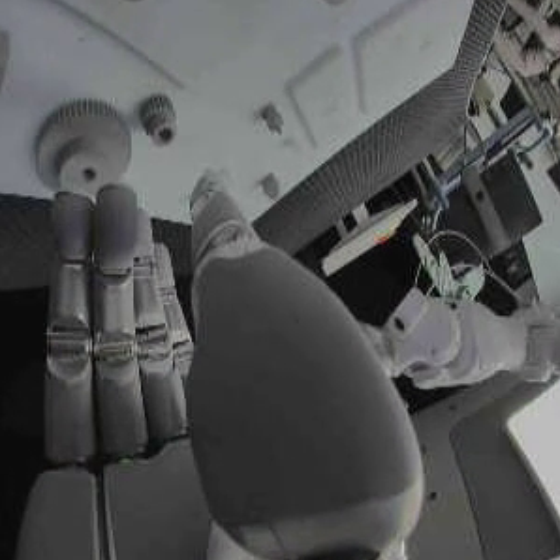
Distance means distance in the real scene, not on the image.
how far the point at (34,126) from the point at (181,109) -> About 0.092 m
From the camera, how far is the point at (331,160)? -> About 0.354 m
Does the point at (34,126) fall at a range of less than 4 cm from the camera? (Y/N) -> N
